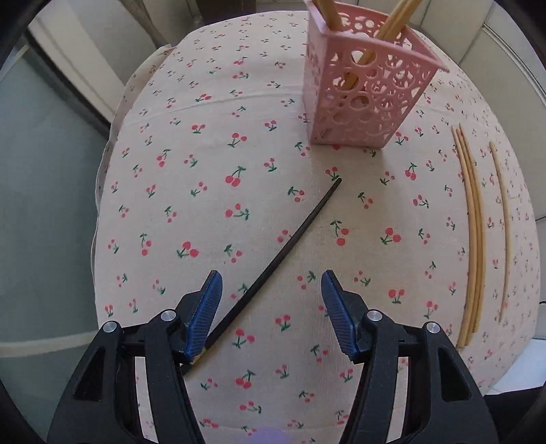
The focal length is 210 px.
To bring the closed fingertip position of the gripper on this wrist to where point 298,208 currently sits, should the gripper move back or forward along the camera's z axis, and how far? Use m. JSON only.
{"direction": "forward", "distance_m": 0.019}

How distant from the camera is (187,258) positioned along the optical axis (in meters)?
0.14

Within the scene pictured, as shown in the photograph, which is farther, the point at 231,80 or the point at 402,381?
the point at 231,80

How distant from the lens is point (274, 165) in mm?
158

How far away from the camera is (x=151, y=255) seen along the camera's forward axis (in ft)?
0.48

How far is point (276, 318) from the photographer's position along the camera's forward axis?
0.436 ft

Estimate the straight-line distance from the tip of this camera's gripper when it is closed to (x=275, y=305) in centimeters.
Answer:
2.1

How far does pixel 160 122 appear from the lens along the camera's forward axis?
17.8 centimetres

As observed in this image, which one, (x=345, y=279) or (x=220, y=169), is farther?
(x=220, y=169)

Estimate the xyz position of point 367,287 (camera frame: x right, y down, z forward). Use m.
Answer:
(0.067, 0.046, 0.135)

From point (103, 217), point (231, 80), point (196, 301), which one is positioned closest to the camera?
point (196, 301)

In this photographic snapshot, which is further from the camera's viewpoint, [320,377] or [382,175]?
[382,175]

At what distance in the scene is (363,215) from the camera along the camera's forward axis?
147mm

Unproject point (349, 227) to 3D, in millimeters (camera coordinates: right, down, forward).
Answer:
(55, 3, 145)

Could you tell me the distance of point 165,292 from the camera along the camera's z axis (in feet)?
0.46

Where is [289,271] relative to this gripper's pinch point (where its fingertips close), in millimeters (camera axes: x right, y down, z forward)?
(11, -2, 10)

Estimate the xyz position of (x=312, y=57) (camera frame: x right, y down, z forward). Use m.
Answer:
(0.025, -0.108, 0.105)

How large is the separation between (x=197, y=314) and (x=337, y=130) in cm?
14.7

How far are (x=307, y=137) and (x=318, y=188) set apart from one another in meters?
0.05

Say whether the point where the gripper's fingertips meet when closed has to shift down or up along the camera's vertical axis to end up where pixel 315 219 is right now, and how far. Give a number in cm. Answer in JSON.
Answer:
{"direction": "up", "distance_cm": 3.7}

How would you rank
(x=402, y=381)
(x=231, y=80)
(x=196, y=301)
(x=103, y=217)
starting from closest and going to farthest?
(x=196, y=301), (x=402, y=381), (x=103, y=217), (x=231, y=80)

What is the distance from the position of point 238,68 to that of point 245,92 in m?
0.04

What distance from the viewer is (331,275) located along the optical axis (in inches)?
4.29

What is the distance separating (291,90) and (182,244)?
17.2 cm

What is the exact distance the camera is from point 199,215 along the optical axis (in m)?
0.15

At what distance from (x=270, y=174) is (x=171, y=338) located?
0.420 ft

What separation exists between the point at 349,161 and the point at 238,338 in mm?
159
